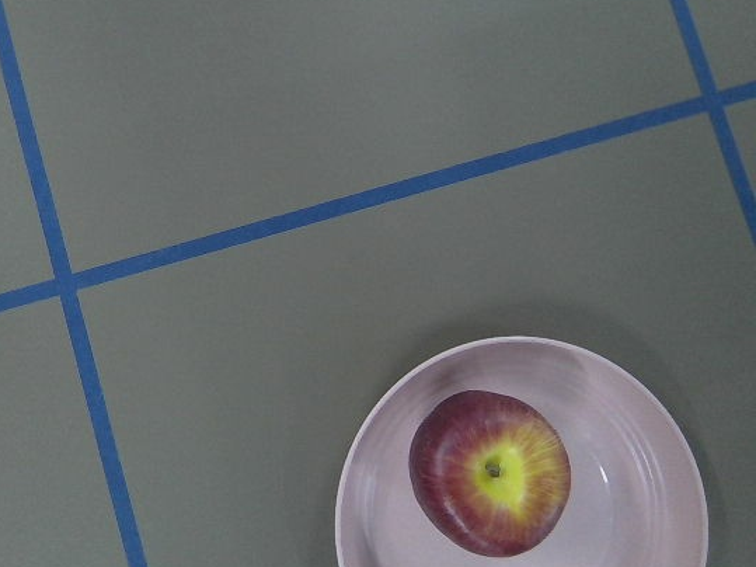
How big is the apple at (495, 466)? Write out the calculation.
True size ~ 7.2 cm
Opposite edges: (436, 526), (543, 419)
Size in pixels = sqrt((543 - 436)**2 + (526 - 419)**2) = 151 px
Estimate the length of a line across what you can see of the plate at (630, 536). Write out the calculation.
True size ~ 19.0 cm
Opposite edges: (344, 466), (696, 466)
Size in pixels = 696 - 344 = 352 px
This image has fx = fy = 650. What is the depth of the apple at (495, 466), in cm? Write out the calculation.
Depth = focal length * true size / size in pixels = 650 * 7.2 / 151 = 31.0 cm
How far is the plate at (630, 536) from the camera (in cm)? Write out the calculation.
Depth = focal length * true size / size in pixels = 650 * 19.0 / 352 = 35.1 cm
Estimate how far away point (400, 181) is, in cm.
38.9
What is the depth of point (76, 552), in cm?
37.0
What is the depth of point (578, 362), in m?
0.360
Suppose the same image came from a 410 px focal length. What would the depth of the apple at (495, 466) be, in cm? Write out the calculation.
Depth = focal length * true size / size in pixels = 410 * 7.2 / 151 = 19.5 cm
